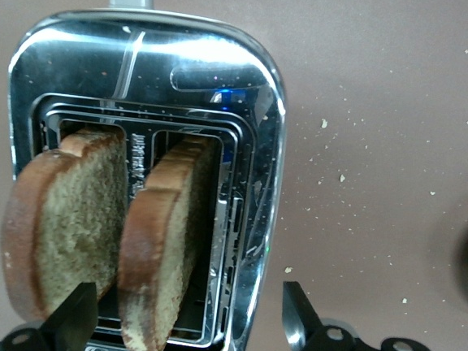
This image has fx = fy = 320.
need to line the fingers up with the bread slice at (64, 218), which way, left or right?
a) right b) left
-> b
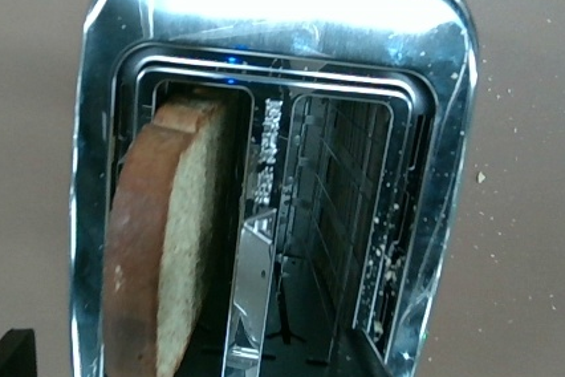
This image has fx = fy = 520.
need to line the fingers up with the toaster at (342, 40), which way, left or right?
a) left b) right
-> b
